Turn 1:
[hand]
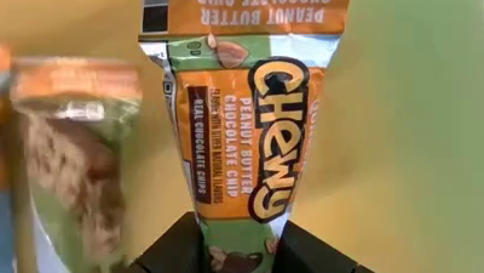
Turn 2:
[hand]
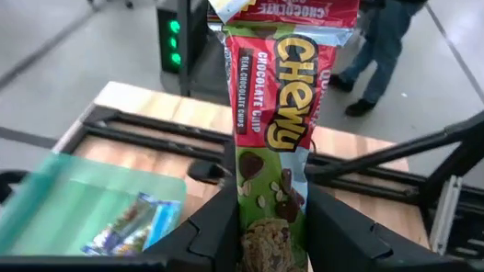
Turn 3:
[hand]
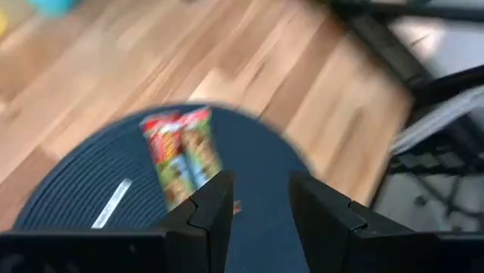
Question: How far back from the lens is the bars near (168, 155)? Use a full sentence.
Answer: Measured from the camera, the bars near (168, 155) are 0.28 m away.

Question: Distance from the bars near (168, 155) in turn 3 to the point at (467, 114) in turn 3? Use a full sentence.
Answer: A straight line from the point at (467, 114) in turn 3 to the bars near (168, 155) in turn 3 would be 0.58 m long.

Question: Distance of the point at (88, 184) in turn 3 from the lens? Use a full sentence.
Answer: The estimated depth of the point at (88, 184) in turn 3 from the camera is 0.26 m.

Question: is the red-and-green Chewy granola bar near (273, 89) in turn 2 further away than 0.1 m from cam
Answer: No.

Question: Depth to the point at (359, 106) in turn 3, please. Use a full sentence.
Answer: The camera is separated from the point at (359, 106) in turn 3 by 0.41 m.

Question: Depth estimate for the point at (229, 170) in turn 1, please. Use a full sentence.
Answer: Seen from the camera, the point at (229, 170) in turn 1 lies at a depth of 0.08 m.

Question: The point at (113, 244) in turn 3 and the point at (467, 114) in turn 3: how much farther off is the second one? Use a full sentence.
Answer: The depth gap between the point at (113, 244) in turn 3 and the farther point at (467, 114) in turn 3 is 0.46 m.

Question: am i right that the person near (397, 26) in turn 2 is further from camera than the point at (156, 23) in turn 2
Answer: No.

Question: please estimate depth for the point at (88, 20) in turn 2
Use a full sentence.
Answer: Measured from the camera, the point at (88, 20) in turn 2 is 2.69 m away.

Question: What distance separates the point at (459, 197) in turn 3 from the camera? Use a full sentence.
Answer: The point at (459, 197) in turn 3 sits 1.86 m from the camera.

